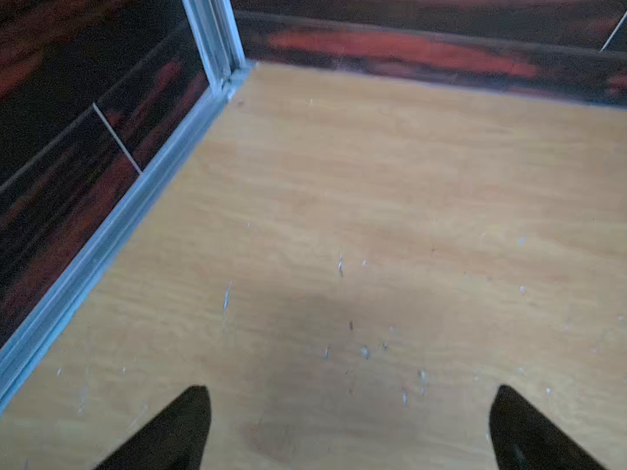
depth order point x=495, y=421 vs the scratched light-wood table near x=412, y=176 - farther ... the scratched light-wood table near x=412, y=176
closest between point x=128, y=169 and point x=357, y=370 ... point x=357, y=370
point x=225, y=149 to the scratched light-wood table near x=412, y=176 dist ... 19.3 cm
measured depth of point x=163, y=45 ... 35.8 cm
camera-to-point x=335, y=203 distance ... 25.9 cm
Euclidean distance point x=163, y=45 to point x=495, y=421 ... 44.1 cm
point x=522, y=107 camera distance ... 32.2 cm
